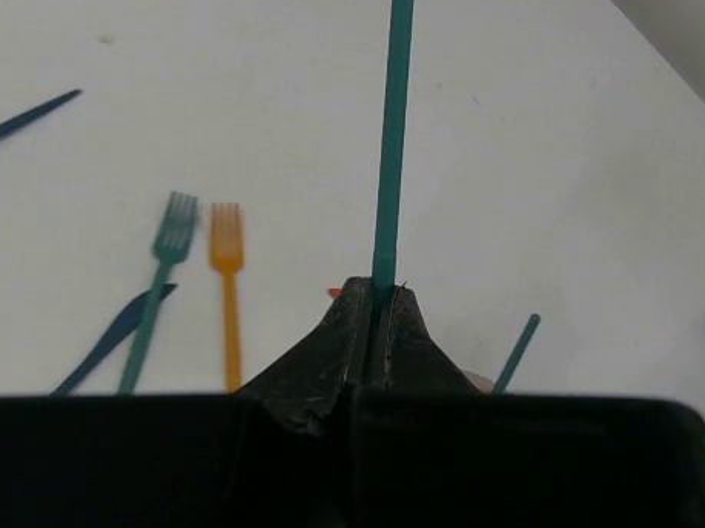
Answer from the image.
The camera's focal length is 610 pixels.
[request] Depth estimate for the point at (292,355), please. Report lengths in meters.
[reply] 0.100 meters
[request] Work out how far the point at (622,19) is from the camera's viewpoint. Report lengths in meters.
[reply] 0.650 meters
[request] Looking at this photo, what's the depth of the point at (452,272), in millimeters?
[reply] 462 millimeters
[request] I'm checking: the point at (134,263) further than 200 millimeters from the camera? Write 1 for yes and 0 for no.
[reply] 1
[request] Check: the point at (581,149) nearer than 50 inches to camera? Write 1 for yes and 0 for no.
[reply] 1
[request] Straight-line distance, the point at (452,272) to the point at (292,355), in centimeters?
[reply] 37.3 centimeters
